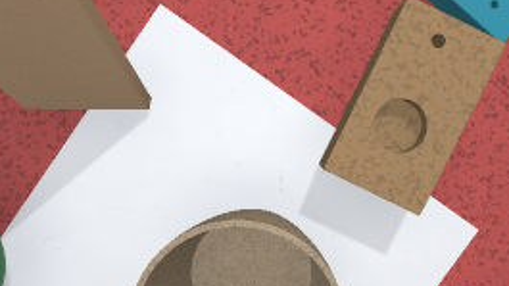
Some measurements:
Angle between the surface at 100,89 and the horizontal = 62 degrees
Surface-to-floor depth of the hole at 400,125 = 1.1 cm
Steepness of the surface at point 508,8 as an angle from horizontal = 1 degree
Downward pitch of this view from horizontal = 84 degrees
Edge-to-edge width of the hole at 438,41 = 0.9 cm
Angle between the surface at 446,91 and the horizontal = 0 degrees
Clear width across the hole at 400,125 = 3.4 cm
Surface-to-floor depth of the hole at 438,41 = 1.7 cm
